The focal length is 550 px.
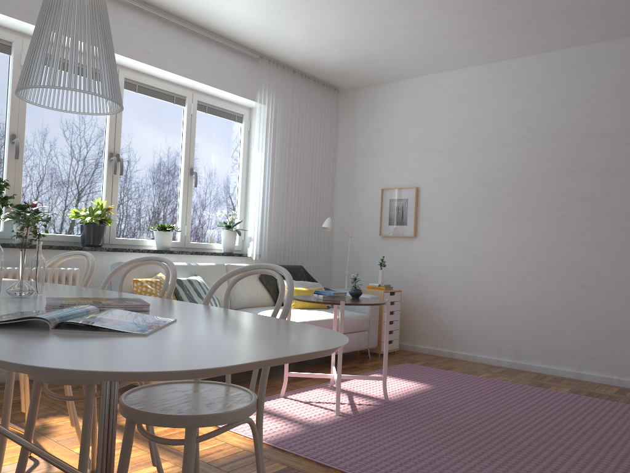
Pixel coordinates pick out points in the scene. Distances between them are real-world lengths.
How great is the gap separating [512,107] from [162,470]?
4491 mm

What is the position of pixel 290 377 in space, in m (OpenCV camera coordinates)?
(-0.19, 1.02, 4.24)

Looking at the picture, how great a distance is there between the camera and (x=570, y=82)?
4846 millimetres

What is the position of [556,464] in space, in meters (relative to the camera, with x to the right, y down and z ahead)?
(1.16, 1.05, 2.62)

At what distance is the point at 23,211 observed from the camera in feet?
12.4

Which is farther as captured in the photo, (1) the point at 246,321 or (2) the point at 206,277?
(2) the point at 206,277

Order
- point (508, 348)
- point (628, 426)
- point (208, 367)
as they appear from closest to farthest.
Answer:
point (208, 367), point (628, 426), point (508, 348)

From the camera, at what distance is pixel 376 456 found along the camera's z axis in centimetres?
261

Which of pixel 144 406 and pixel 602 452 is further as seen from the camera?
pixel 602 452

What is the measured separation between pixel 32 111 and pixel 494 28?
12.2 feet

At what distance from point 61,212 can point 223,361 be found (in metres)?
3.78

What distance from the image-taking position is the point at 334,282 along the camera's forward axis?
6.40 meters

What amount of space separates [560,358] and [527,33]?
2806 mm

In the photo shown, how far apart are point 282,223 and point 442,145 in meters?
1.84

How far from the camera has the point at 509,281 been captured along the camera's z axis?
511 cm

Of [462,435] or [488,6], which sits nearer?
[462,435]

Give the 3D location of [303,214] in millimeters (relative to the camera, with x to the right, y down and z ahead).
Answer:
(-123, -347, 5911)

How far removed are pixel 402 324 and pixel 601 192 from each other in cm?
230

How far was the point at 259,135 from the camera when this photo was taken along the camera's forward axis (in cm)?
537

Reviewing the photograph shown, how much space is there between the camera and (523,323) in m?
5.01

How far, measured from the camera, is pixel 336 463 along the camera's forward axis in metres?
2.49

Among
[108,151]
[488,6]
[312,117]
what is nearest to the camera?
[488,6]

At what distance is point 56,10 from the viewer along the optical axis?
64.8 inches
